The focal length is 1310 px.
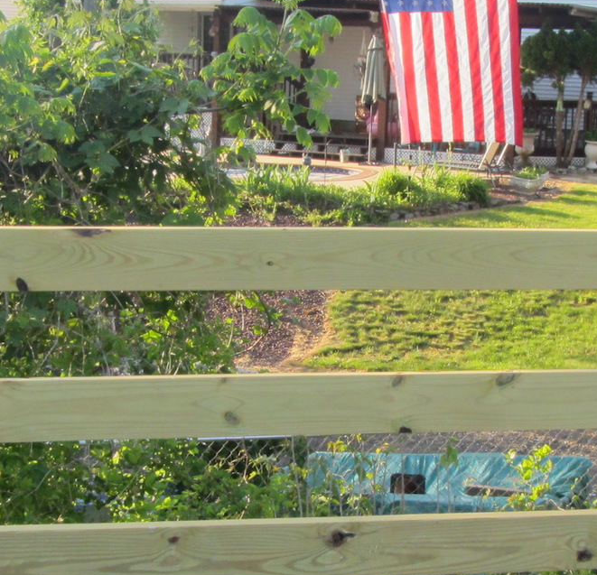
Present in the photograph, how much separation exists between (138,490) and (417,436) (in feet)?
11.8

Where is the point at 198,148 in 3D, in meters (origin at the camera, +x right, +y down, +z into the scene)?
(-0.36, -0.50, 4.73)

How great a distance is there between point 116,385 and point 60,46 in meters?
2.34

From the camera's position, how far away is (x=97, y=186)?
4449 mm

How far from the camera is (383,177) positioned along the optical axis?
57.1 feet

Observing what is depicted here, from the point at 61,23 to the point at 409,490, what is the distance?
2.62m

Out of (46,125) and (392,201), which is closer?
(46,125)

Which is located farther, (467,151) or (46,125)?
(467,151)

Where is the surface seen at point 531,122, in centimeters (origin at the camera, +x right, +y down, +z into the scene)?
(429, -304, 2422)

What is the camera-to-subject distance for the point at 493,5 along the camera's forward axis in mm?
15635

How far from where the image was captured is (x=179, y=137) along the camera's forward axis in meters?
4.55

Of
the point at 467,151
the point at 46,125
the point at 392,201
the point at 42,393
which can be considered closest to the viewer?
the point at 42,393

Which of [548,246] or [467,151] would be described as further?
[467,151]

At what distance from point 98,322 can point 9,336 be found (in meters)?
0.30

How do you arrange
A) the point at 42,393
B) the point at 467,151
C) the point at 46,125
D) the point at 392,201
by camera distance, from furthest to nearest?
the point at 467,151 → the point at 392,201 → the point at 46,125 → the point at 42,393

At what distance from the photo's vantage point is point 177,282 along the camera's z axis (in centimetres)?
280

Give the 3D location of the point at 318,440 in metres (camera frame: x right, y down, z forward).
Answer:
(0.10, 0.77, 6.53)

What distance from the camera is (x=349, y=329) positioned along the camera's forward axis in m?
12.0

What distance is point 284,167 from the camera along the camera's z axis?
61.4 feet

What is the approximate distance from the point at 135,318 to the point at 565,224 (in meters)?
12.4

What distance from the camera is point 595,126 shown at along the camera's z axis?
24.5 meters

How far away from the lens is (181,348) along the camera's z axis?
4.40 metres

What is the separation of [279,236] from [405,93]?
13.1m
